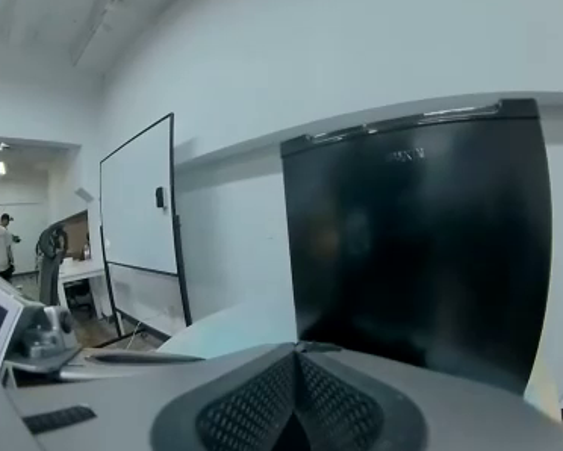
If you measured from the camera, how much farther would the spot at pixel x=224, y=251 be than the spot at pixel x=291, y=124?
around 0.453 metres
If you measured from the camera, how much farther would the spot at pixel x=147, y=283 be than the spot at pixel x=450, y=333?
around 1.489 metres
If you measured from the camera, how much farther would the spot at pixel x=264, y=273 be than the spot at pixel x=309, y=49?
around 0.365 metres
